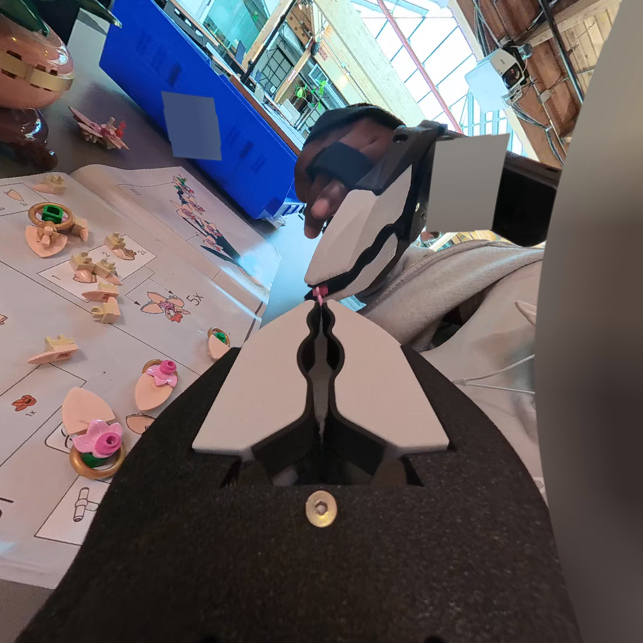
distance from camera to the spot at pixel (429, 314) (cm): 29.4
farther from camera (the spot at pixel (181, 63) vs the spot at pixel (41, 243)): spot at pixel (181, 63)
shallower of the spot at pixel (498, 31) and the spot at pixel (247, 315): spot at pixel (247, 315)
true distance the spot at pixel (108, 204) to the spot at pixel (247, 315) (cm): 13.4
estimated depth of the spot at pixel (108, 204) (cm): 20.7
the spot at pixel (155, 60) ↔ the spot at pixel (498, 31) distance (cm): 444.9
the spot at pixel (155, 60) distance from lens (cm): 33.3
